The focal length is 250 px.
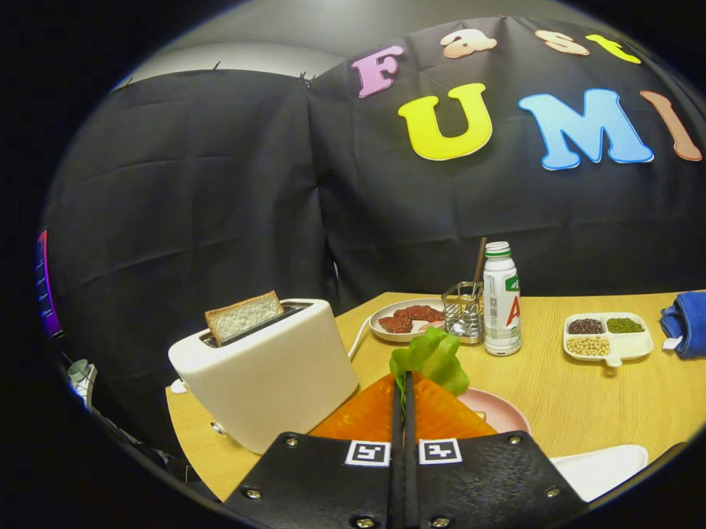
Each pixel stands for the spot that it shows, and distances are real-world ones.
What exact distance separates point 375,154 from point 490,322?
754mm

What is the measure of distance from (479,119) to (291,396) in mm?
857

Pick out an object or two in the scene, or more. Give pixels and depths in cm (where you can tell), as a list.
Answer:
- wooden table (582, 396): 16.3 cm
- leafy greens (433, 359)
- pink plate (502, 409): 19.5 cm
- toaster (268, 373): 24.1 cm

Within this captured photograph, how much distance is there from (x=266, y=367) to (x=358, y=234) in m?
0.76

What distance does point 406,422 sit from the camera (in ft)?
0.27

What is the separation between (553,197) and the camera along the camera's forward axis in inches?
18.67

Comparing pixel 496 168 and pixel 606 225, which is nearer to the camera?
pixel 606 225

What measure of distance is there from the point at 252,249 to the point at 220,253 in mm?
126

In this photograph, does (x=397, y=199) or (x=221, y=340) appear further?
(x=397, y=199)

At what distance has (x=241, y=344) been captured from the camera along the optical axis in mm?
229

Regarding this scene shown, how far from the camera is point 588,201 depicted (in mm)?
406

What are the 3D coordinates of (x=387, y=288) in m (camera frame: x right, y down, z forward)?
(0.125, 0.100, 0.911)

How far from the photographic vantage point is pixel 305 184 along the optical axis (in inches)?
40.08

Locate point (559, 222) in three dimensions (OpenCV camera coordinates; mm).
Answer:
(521, -137, 477)

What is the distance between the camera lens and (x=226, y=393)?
0.651ft

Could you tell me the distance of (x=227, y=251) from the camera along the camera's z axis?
81.4cm

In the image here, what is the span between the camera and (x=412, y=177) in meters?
0.75
